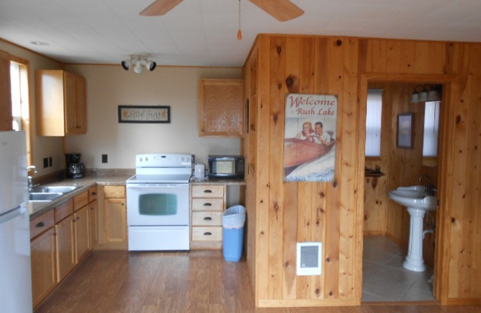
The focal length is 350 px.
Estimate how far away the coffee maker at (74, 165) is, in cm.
450.0
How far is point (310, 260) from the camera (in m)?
3.088
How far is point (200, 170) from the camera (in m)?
4.547
